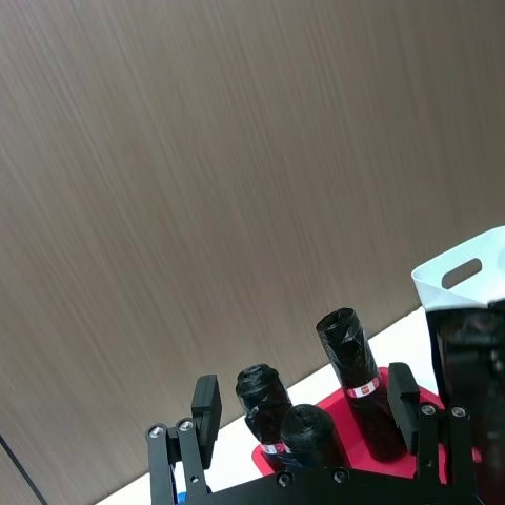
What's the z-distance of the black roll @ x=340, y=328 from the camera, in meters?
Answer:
roughly 0.398m
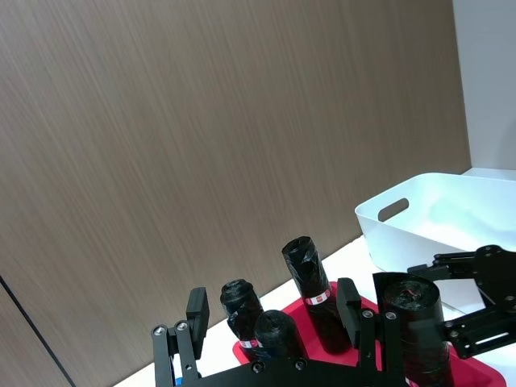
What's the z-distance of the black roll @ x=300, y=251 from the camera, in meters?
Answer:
roughly 0.398m
